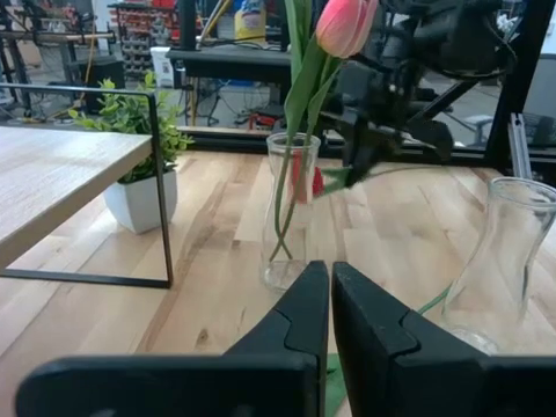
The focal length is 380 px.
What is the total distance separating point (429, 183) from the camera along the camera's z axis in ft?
2.048

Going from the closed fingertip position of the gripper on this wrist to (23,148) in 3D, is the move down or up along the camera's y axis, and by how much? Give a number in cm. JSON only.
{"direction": "up", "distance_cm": 6.1}

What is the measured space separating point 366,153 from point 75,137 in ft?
0.972

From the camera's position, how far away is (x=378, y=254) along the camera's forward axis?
1.395 ft

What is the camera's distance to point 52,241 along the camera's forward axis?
432 mm

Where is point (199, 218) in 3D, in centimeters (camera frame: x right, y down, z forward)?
(-10.0, 1.3, 49.2)

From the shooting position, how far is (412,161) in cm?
71.8

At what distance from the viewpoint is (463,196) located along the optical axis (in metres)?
0.579

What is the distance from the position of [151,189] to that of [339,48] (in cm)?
27.4

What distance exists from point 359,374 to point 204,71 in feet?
3.653

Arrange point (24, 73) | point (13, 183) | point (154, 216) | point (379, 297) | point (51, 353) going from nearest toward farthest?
point (379, 297) < point (13, 183) < point (51, 353) < point (154, 216) < point (24, 73)

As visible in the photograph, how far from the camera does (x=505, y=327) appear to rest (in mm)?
302

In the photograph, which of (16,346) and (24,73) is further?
(24,73)

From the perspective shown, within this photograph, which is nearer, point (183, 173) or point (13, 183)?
point (13, 183)

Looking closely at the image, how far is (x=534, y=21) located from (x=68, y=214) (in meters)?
0.725

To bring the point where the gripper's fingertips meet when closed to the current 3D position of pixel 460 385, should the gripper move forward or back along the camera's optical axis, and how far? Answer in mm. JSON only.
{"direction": "back", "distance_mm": 71}

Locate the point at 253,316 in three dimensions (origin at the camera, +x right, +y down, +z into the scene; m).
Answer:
(-0.022, 0.096, 0.331)

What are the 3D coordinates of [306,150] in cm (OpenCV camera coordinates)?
(2.3, -4.7, 30.3)

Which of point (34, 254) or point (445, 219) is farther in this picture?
point (445, 219)

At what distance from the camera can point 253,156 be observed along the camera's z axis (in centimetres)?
71.7

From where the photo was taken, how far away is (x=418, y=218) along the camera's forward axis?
50.9cm

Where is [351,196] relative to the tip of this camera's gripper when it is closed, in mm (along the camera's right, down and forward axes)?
(96, -39, 456)

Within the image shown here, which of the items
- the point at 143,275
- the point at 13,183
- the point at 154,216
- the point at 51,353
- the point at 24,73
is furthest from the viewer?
the point at 24,73

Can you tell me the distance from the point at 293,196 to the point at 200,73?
2.888 ft

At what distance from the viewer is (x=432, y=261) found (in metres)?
0.416

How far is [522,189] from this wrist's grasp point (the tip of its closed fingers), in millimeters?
204

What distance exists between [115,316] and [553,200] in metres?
0.342
